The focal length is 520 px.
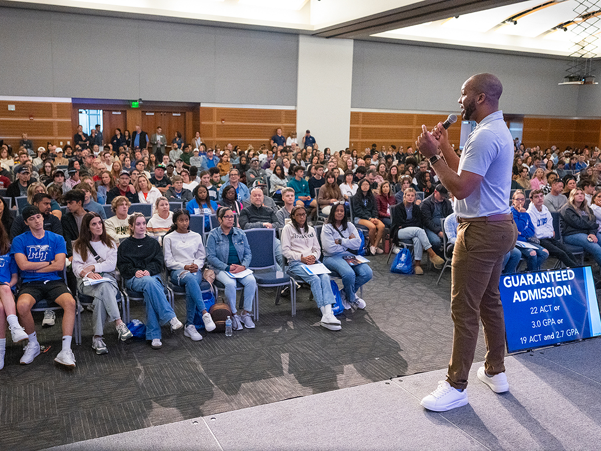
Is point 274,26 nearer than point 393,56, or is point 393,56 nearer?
point 274,26

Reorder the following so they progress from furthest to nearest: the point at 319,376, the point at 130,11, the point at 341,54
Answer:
the point at 341,54 → the point at 130,11 → the point at 319,376

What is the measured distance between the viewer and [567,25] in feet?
66.6

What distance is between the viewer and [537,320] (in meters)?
3.97

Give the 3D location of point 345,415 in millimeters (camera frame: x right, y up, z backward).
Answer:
(259, -1087, -2970)

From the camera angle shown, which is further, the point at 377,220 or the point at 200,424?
the point at 377,220

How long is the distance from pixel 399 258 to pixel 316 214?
2.59 meters

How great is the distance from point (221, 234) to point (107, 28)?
13.3m

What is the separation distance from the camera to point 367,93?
66.5 ft

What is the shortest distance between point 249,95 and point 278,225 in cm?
1248

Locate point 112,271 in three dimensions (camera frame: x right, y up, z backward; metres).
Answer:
(-1.79, -0.44, -4.90)

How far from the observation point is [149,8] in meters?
15.6

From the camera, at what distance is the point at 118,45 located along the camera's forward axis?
16.2m

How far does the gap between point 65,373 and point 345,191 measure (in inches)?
259

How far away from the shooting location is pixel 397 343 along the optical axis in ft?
15.6

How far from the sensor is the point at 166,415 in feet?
11.2

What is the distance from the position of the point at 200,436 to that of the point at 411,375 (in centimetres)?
150

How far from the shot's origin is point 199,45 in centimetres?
1723

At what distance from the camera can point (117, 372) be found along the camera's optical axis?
404 centimetres

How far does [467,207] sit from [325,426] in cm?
144

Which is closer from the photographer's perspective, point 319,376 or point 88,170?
point 319,376

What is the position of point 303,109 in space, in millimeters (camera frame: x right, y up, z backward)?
(93, 4283, -19133)

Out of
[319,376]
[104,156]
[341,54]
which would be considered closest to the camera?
[319,376]
